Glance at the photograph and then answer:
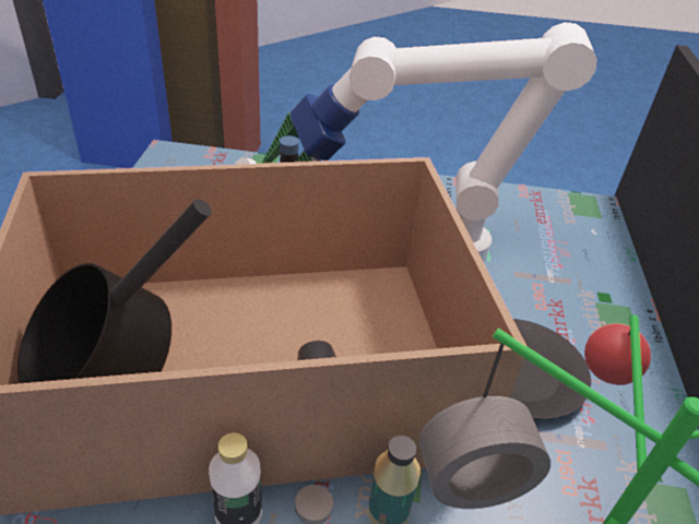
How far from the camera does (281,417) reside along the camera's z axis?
27.34 inches

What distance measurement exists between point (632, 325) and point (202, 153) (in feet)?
3.33

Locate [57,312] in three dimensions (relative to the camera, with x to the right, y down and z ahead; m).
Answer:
(-0.379, 0.066, 0.803)

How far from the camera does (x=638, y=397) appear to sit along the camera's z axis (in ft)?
1.84

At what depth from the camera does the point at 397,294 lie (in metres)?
1.06

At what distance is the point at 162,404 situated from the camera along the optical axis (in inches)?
25.40

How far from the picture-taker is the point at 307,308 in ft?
3.35

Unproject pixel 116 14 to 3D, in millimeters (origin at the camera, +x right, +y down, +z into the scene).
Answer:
(-925, -981, 2462)

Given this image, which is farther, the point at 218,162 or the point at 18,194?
the point at 218,162

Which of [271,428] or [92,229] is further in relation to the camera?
[92,229]

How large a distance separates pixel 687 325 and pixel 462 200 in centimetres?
39.2

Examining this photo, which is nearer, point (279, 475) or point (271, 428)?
point (271, 428)

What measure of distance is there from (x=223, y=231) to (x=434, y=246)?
33.4 cm

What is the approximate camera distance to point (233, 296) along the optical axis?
102.9 centimetres

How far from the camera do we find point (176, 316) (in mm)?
985

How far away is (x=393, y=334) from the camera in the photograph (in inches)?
38.94

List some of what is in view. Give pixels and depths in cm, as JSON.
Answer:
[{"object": "bottle", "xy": [394, 483], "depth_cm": 68.4}, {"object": "ball", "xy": [614, 354], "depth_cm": 60.8}]

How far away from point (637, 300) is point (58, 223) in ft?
3.14
